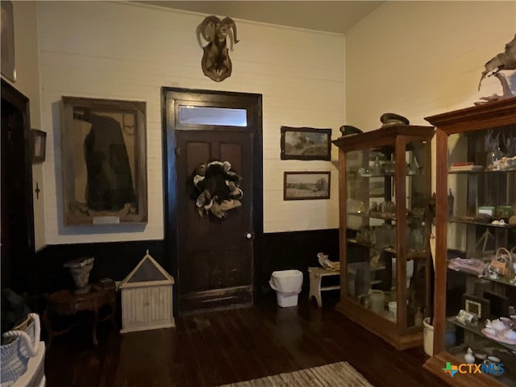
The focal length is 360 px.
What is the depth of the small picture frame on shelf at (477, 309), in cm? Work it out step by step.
Endpoints: (462, 307), (490, 307)
Actual span ≈ 20.6 cm
Span in the image = 490 - 462 = 28 px
Depth = focal length · actual span / span in the image = 360 · 20.6 / 28 = 264.9 cm
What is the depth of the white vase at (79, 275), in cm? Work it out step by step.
Endpoints: (80, 257), (80, 293)
Actual span ≈ 33.9 cm
Span in the image = 293 - 257 = 36 px
Depth = focal length · actual span / span in the image = 360 · 33.9 / 36 = 339.0 cm
